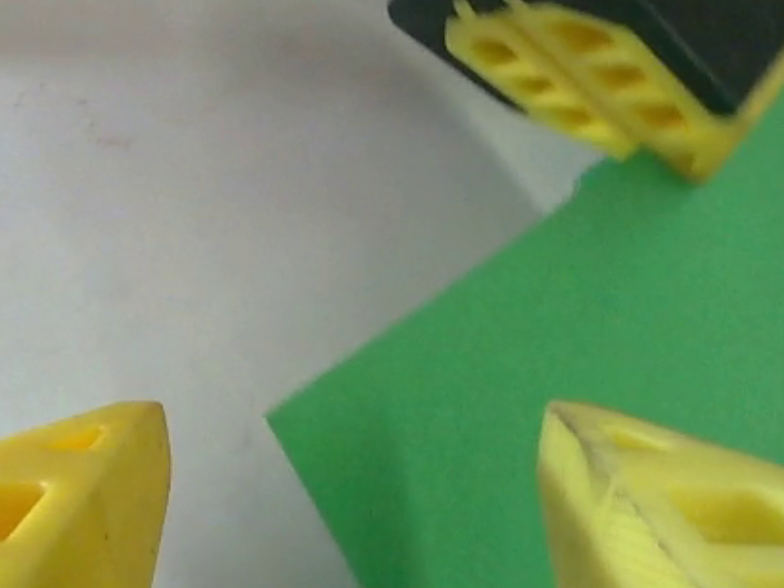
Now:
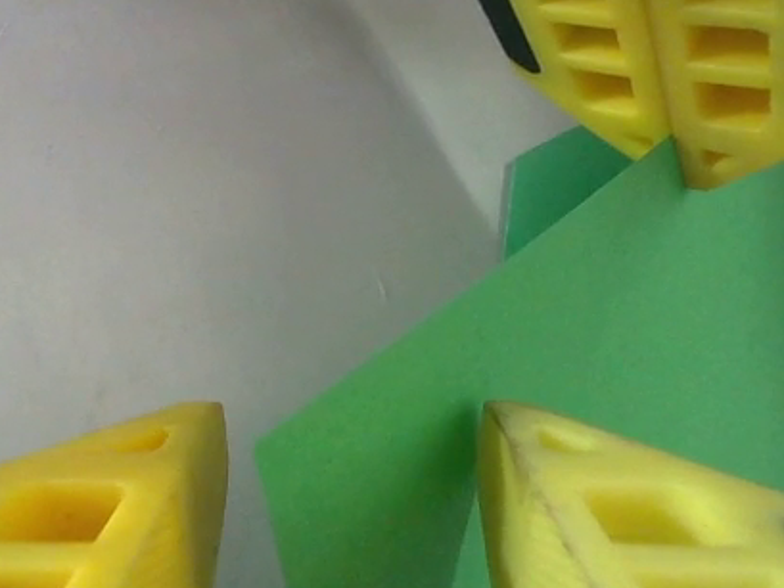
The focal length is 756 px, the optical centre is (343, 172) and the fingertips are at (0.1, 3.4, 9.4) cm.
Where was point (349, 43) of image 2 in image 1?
[427, 104]
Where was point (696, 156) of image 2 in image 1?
[672, 155]
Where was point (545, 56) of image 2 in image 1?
[524, 101]
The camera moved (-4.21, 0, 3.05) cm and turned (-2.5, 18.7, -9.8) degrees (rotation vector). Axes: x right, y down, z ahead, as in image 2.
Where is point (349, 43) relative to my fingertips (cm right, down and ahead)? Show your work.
Match in image 1: (427, 104)
Lens distortion: small
Corrected for the turn = (427, 104) rotated by (2.5, -18.7, 9.8) degrees = (192, 63)
Parallax in x = 192 − 349 = -157 px
Pixels from centre = 192 − 343 = -151 px
Depth = (focal length × move right − pixels from centre × move ahead) ÷ parallax = (756 × (-4.21) − (-151) × 3.05) ÷ (-157) = (-3182.76 − (-460.55)) ÷ (-157) = -2722.21 ÷ (-157) = 17.3 cm
Right of the camera = (x − centre x) × depth ÷ focal length = (349 − 343) × 17.3 ÷ 756 = 0.1 cm
Down from the camera = (y − centre y) × depth ÷ focal length = (43 − 172) × 17.3 ÷ 756 = -3.0 cm
Offset = (right, down, depth) − fingertips = (0.1, -3.0, 17.3) − (0.1, 3.4, 9.4) = (0.0, -6.4, 7.9) cm
Between the fingers? no
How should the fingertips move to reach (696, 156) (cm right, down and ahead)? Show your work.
Match in image 1: (672, 155)
Lens distortion: small
Corrected for the turn = (672, 155) rotated by (2.5, -18.7, 9.8) degrees = (409, 156)
Parallax in x = 409 − 696 = -287 px
Pixels from centre = 409 − 343 = 66 px
Depth = (focal length × move right − pixels from centre × move ahead) ÷ parallax = (756 × (-4.21) − 66 × 3.05) ÷ (-287) = (-3182.76 − 201.3) ÷ (-287) = -3384.06 ÷ (-287) = 11.8 cm
Right of the camera = (x − centre x) × depth ÷ focal length = (696 − 343) × 11.8 ÷ 756 = 5.5 cm
Down from the camera = (y − centre y) × depth ÷ focal length = (156 − 172) × 11.8 ÷ 756 = -0.2 cm
Offset = (right, down, depth) − fingertips = (5.5, -0.2, 11.8) − (0.1, 3.4, 9.4) = (5.4, -3.6, 2.4) cm
Between the fingers? no
